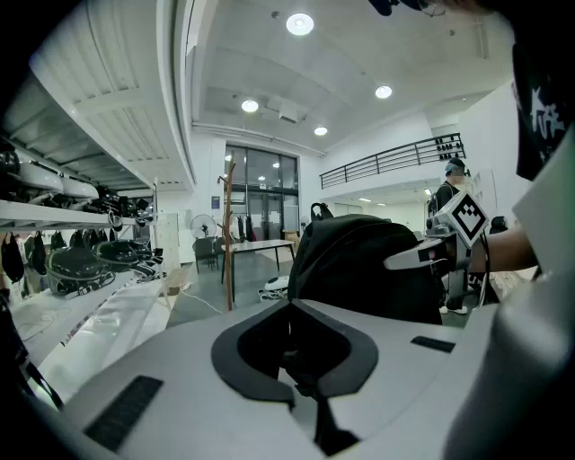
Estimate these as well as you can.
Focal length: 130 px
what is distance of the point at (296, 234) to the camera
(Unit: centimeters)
around 622.3 centimeters
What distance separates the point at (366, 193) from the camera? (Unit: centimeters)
around 527.7 centimeters
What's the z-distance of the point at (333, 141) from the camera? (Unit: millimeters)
around 5960 millimeters
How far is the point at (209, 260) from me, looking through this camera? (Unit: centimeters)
around 356.0 centimeters
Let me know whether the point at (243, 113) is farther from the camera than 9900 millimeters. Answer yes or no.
no
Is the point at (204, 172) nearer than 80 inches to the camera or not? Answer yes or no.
no
